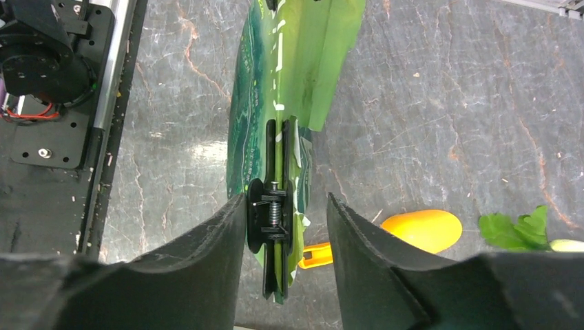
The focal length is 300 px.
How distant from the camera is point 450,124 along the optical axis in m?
0.425

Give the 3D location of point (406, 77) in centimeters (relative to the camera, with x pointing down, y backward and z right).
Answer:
(-12.7, -42.3, 16.6)

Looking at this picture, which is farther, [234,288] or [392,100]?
[392,100]

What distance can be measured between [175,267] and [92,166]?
344mm

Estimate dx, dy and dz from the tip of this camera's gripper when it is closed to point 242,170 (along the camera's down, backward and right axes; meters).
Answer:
(-0.014, -0.106, -0.040)

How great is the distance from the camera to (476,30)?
454 millimetres

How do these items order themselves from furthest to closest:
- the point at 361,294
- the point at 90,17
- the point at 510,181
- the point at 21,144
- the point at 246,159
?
the point at 510,181
the point at 90,17
the point at 21,144
the point at 246,159
the point at 361,294

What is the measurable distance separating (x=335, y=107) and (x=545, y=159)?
0.336m

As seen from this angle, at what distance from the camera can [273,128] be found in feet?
0.531

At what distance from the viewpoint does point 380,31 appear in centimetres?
42.5

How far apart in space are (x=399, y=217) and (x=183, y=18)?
1.237ft

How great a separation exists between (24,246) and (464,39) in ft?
2.072

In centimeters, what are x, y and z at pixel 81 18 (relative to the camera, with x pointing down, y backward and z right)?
(-17.5, -34.9, -24.9)

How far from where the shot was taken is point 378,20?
42.7cm

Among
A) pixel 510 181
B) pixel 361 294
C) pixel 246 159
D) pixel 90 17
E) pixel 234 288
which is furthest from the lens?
pixel 510 181

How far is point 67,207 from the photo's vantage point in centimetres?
32.8

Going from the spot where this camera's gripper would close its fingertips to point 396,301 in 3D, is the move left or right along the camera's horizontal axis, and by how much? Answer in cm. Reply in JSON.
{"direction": "right", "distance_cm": 2.2}

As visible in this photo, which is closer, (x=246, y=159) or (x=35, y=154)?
(x=246, y=159)

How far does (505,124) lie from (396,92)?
0.179m

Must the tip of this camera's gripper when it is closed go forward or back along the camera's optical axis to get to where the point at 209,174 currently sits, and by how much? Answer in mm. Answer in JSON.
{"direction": "forward", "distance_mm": 211}

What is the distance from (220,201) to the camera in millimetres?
359

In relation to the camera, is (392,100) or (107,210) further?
(392,100)

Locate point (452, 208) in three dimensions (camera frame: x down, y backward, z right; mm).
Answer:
(60, -409, 223)

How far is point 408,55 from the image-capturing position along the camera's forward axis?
0.428 metres

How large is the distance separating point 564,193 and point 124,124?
0.623 meters

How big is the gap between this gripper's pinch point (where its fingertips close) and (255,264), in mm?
234

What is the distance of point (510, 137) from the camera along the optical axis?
439mm
